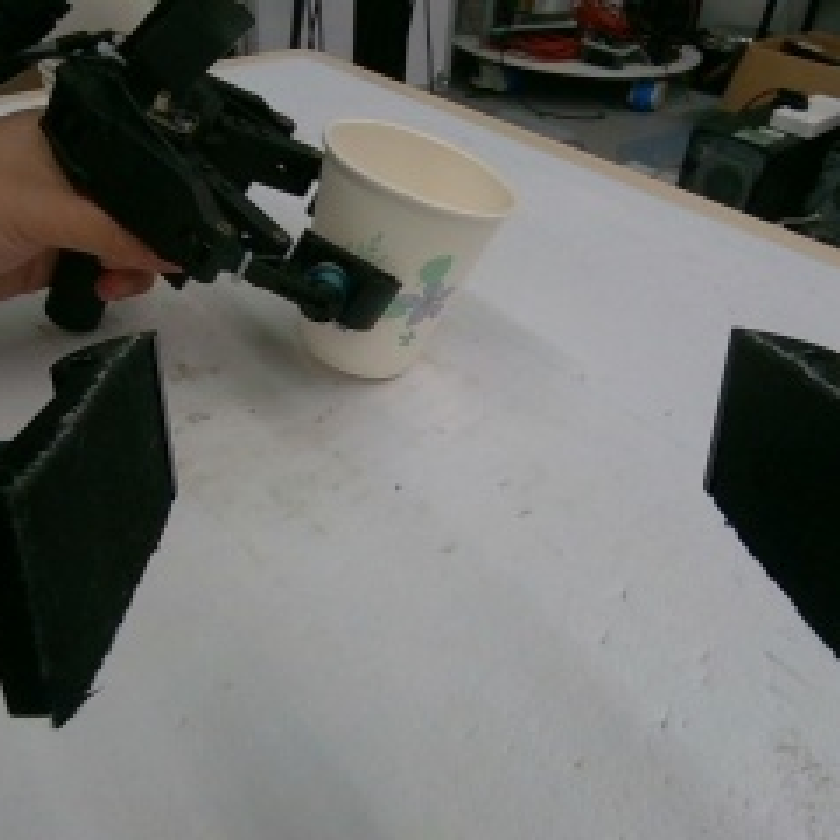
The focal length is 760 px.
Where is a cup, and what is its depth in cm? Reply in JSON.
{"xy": [414, 201], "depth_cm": 25.2}
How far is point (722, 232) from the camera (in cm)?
44.2
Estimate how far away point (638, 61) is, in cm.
290.0
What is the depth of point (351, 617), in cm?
22.3
